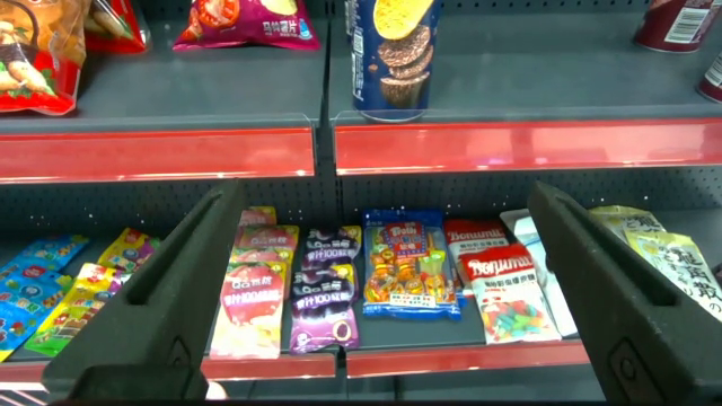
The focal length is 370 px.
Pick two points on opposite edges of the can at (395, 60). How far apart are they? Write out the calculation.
Physical size ≈ 6.0 cm
Endpoints: (351, 59), (431, 61)
Apparent size = √((431 - 351)² + (61 - 59)²) = 80 px
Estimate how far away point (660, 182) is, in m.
0.789
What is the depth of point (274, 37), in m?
0.421
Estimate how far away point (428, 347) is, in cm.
59.1
